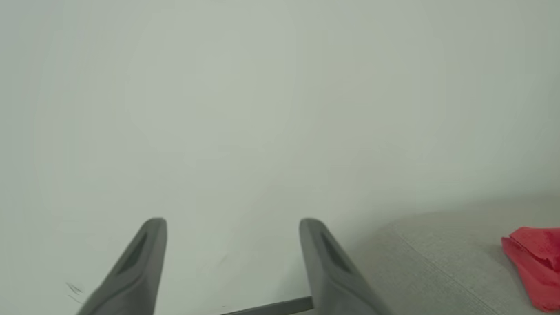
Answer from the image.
[request] Could you work out the distance between the spot at (x=304, y=189) and the spot at (x=53, y=9)? Use centimeters. Leave out the unit.
[reply] 44.6
[request] Would you say the spot at (x=192, y=97) is behind the spot at (x=82, y=67), depth-wise, from the camera's view? Write 1 for yes and 0 for no.
[reply] 1
[request] Is the camera more than 71 centimetres away from the spot at (x=115, y=196)? Write 1 for yes and 0 for no.
[reply] 0
[request] For my depth test, please say which of the spot at (x=494, y=131) and the spot at (x=53, y=9) is the farther object.
[reply] spot at (x=494, y=131)
